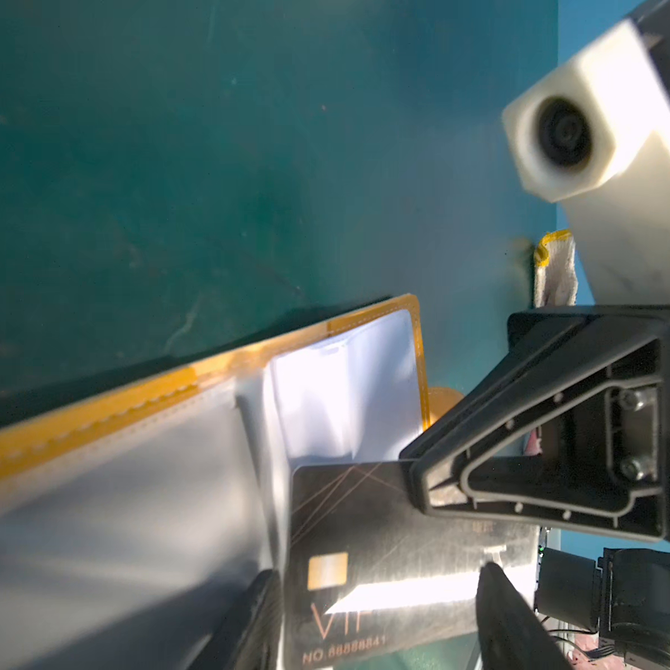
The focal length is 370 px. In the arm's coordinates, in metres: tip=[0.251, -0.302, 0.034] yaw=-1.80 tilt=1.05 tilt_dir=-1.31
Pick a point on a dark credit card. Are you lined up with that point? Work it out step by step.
Dark credit card: pixel (397, 551)
Where the gripper would land if lowered vertically: (324, 570)
Offset right in the image ≈ 0.018 m
Offset up in the image ≈ 0.000 m
Image right, in the arm's axes = (cos(yaw), sin(yaw)) = (cos(-1.80), sin(-1.80)) = (-0.227, -0.974)
Image up, in the arm's axes = (-sin(yaw), cos(yaw)) = (0.974, -0.227)
Move = offset right × image right + offset up × image up = 0.018 × (-0.227, -0.974) + 0.000 × (0.974, -0.227) = (-0.004, -0.018) m
Goal = tip + move = (0.251, -0.302) + (-0.004, -0.018) = (0.247, -0.320) m
Distance to move = √((-0.004)² + (-0.018)²) = 0.018 m
Lined up (within 0.02 m)? 0.018 < 0.02, so yes
